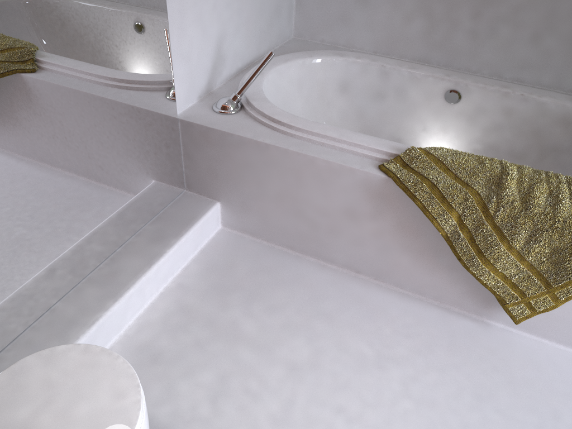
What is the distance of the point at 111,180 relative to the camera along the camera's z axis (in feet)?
5.19

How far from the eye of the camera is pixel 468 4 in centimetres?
215

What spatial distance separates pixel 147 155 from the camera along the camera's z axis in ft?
5.63

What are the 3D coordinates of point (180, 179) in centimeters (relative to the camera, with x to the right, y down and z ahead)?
(-42, -14, 196)

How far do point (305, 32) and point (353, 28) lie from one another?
26 centimetres

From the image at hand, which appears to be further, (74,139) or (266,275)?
(266,275)

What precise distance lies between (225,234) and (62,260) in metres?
0.68

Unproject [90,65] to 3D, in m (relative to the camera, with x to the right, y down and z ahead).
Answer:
(-0.54, -0.41, 1.36)

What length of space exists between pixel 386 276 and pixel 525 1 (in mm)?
1298

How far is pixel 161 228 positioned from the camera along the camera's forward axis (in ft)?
5.99

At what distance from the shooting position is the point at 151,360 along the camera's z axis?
5.01 ft

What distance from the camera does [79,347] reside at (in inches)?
40.6

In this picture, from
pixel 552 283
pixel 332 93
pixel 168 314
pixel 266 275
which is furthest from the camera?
pixel 332 93

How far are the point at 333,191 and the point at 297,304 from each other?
1.35 feet

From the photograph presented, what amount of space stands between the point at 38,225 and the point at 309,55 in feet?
4.74

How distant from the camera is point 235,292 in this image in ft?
5.79

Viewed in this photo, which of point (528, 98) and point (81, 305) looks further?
point (528, 98)

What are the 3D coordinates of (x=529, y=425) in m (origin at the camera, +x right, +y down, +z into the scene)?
(0.69, 0.60, 1.41)

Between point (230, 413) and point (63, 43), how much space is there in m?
1.08

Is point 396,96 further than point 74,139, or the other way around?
point 396,96

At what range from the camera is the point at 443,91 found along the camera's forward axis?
220 centimetres

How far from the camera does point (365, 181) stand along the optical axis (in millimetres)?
1620

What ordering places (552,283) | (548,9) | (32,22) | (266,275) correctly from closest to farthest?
(32,22) → (552,283) → (266,275) → (548,9)
